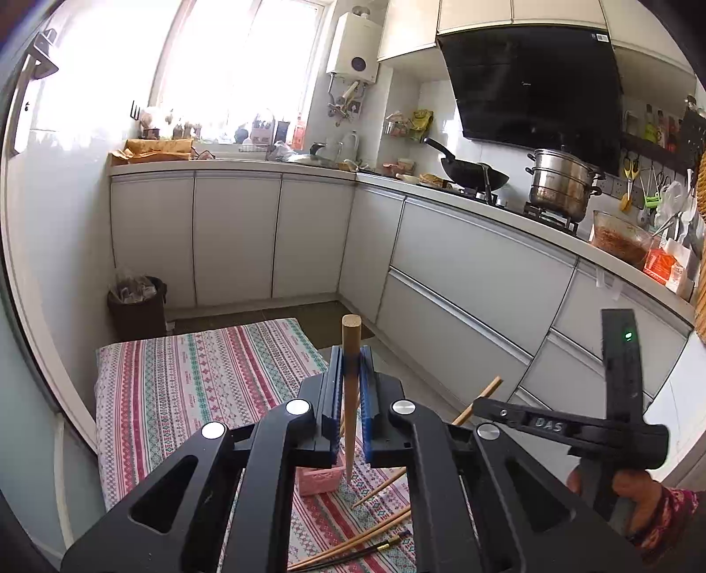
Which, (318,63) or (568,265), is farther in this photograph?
(318,63)

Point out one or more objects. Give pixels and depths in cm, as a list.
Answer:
- pink holder [320, 480]: 33.6 cm
- table [176, 388]: 48.5 cm

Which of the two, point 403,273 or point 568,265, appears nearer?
point 568,265

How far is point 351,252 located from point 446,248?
63.0cm

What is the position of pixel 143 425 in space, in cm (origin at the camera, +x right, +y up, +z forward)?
(-42.0, -27.2, 36.9)

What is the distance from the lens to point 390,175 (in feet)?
5.228

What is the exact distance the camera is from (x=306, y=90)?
150.0 centimetres

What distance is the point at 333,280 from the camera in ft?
5.170

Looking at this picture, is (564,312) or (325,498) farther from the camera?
(564,312)

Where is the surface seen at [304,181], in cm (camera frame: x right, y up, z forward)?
(-23.6, 51.4, 121.3)

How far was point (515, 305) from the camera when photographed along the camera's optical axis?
0.729 meters

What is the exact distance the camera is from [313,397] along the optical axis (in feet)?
0.293

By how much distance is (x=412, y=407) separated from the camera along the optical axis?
0.252 feet

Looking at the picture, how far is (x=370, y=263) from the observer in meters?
1.329

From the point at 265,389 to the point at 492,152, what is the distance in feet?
4.941

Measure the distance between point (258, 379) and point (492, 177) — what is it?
3.654 feet

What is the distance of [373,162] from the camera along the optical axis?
163.6 cm

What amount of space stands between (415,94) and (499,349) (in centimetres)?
171.9
